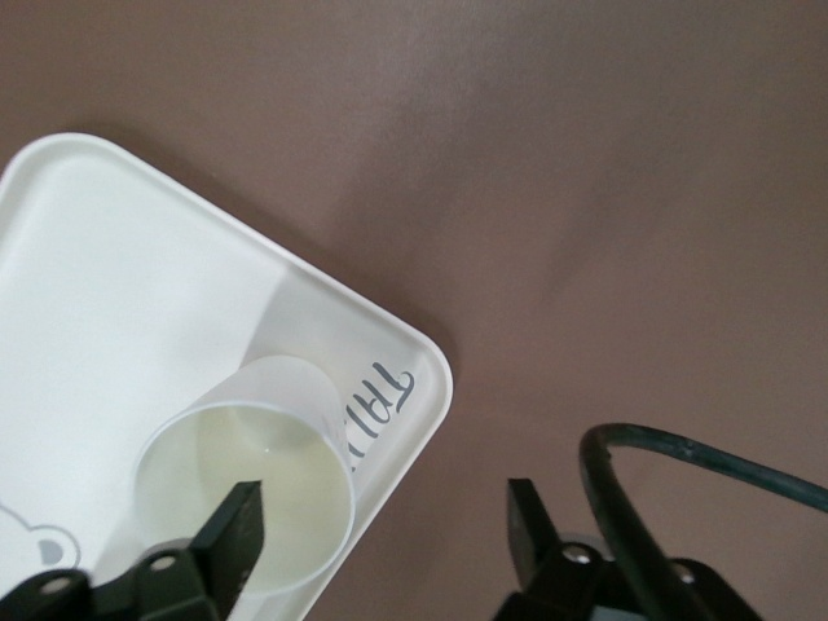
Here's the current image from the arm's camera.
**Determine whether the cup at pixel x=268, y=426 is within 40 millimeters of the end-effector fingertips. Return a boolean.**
false

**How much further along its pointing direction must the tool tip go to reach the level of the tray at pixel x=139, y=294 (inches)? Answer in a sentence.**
The axial distance from the jaws to the tray at pixel x=139, y=294 is 3.1 inches.

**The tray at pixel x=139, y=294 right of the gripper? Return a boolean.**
false

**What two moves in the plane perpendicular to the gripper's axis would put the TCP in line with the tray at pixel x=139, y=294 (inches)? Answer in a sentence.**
Move the gripper 4.7 inches to the left and 2.4 inches up.

